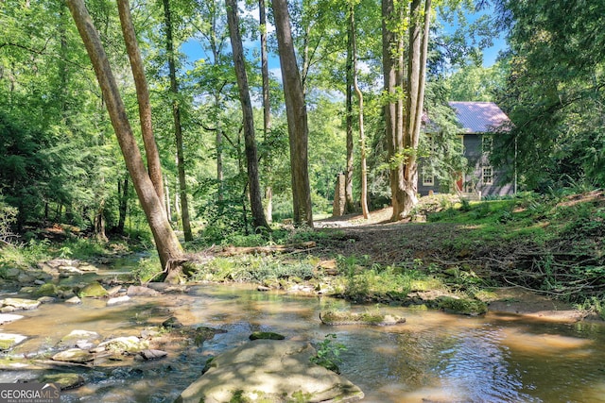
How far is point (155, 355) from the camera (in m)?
4.246
